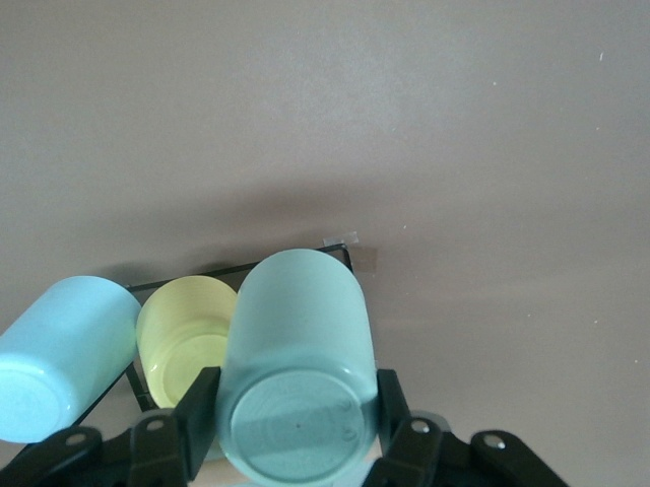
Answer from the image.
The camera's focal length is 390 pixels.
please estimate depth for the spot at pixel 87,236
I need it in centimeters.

~34.2 centimeters

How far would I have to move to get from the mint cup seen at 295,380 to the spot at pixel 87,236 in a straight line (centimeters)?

~29.9 centimeters

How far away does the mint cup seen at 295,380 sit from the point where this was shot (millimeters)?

~125 millimeters

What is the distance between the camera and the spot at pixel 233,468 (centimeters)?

~19.6 centimeters

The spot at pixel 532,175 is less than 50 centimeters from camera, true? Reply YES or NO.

YES

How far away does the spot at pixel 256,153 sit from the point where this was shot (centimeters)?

~32.9 centimeters

